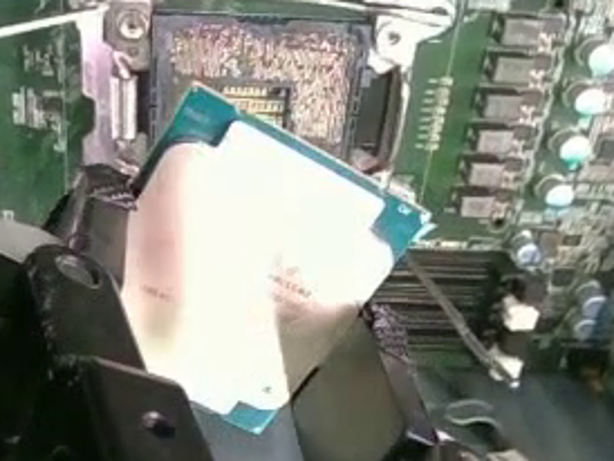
nearer the camera? the point at (110,256) or the point at (570,153)
A) the point at (110,256)
B) the point at (570,153)
Answer: A)
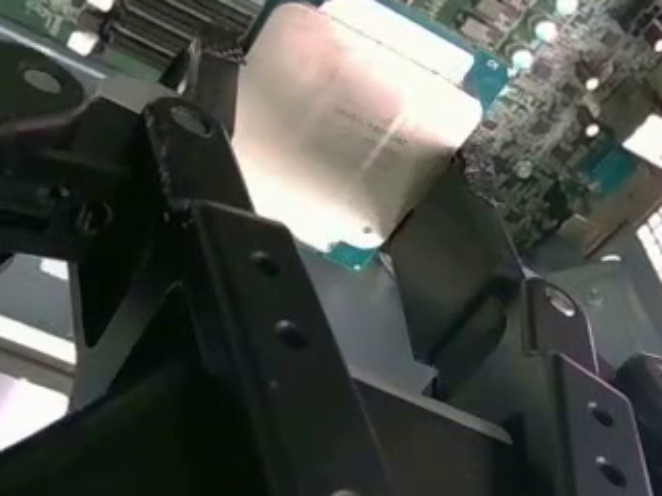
nearer the camera? the point at (408,50) or the point at (512,114)
A) the point at (408,50)
B) the point at (512,114)
Answer: A)
